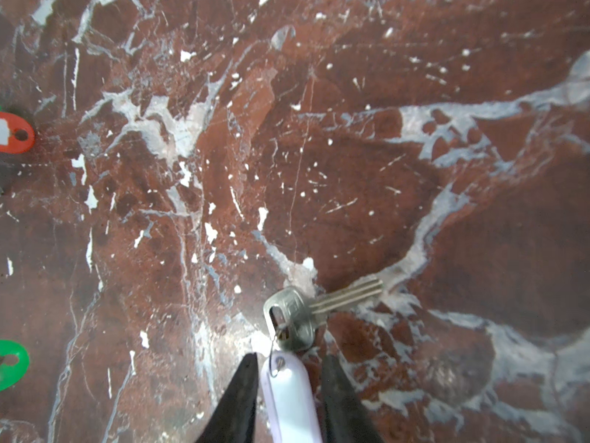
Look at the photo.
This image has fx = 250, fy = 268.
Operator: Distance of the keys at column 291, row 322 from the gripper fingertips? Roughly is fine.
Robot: 2 cm.
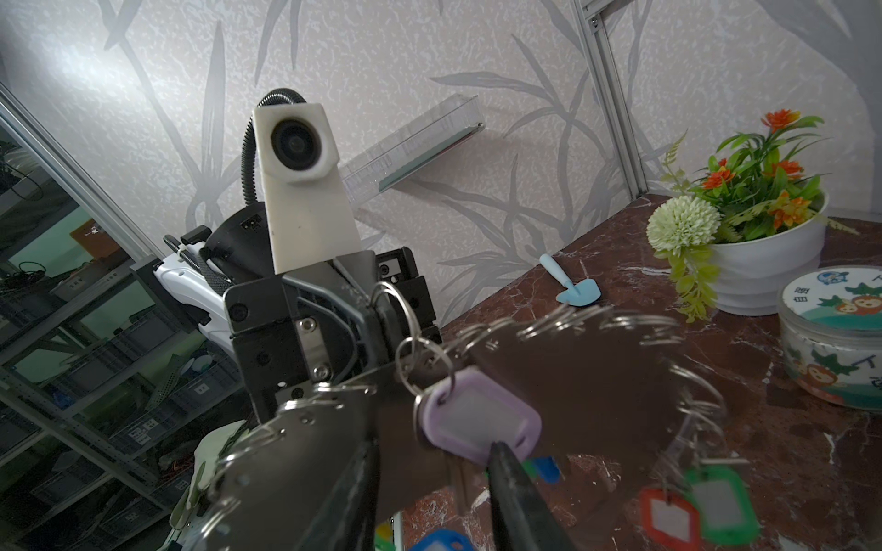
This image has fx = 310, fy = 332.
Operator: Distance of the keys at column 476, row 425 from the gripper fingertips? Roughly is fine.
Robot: 2 cm.
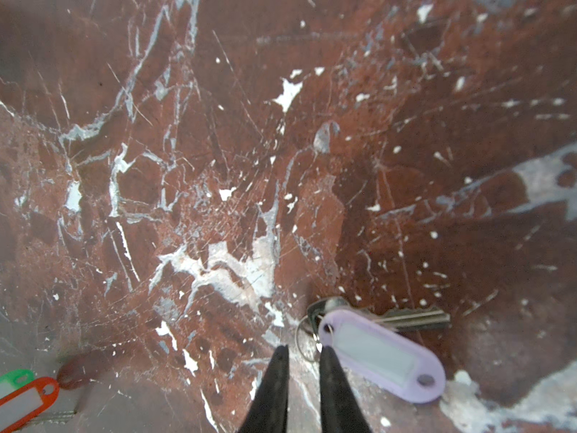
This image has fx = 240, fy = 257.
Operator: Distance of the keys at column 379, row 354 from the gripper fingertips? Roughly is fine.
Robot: 3 cm.
